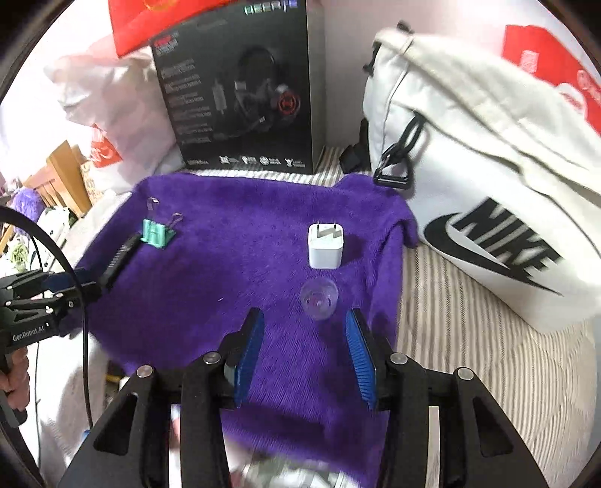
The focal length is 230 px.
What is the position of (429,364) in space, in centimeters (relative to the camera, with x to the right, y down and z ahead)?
(9.5, 8.3, 14.3)

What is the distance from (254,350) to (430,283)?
6.46 inches

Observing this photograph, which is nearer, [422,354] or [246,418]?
[246,418]

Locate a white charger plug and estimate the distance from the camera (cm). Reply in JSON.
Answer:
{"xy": [326, 248], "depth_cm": 17.5}

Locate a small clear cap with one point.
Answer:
(319,298)

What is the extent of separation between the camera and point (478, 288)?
176mm

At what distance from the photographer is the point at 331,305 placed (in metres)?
0.17

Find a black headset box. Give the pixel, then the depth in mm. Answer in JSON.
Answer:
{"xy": [244, 101], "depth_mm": 219}

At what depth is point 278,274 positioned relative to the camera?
0.640 feet

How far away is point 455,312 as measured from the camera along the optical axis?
0.544ft

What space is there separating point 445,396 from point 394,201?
0.514 feet

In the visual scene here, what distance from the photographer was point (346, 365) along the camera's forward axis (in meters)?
0.15

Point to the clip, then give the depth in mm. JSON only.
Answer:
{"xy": [156, 232], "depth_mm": 217}

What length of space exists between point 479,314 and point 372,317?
114 mm

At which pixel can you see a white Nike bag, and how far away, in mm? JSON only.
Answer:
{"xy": [488, 187], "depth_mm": 119}

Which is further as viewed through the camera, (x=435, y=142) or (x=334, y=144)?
(x=334, y=144)

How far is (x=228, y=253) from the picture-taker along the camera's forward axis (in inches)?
8.33

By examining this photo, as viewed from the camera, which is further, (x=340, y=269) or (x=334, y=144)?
(x=334, y=144)

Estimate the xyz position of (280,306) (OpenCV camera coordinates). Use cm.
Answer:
(-1.9, 4.0, 17.7)

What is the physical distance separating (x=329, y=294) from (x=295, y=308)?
29mm

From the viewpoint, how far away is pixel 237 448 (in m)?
0.11

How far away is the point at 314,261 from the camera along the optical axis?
0.623 ft
